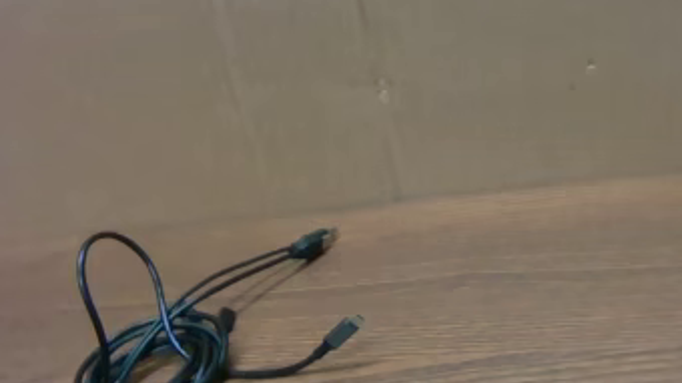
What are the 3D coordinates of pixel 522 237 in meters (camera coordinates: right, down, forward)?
(0.150, 0.038, 0.522)

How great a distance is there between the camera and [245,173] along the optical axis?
27.48 inches

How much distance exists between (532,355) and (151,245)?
45.6 centimetres

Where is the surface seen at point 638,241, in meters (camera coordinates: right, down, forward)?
(0.228, 0.038, 0.472)

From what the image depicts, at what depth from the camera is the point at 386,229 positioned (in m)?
0.60

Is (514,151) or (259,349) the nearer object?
(259,349)

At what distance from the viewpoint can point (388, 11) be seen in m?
0.59

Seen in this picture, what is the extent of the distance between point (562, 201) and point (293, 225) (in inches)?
10.54

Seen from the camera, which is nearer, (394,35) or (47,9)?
(394,35)

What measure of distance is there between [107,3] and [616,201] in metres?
0.52

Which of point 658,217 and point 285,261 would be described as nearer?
point 658,217

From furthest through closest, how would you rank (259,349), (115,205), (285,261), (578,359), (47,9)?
1. (115,205)
2. (47,9)
3. (285,261)
4. (259,349)
5. (578,359)

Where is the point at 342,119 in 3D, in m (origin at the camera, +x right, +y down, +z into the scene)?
(0.003, -0.070, 0.645)

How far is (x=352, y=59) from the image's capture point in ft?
2.03

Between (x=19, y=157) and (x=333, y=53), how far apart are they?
1.273 feet

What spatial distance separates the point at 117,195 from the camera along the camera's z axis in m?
0.75

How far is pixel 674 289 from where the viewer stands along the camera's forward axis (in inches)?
15.92

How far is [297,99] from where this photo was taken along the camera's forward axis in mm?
650

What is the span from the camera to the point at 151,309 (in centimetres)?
57.1

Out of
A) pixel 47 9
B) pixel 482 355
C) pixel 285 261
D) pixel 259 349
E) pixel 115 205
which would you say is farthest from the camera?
pixel 115 205

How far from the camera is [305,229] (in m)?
0.65

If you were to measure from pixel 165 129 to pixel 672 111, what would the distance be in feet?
1.63

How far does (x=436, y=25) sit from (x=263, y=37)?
6.50 inches
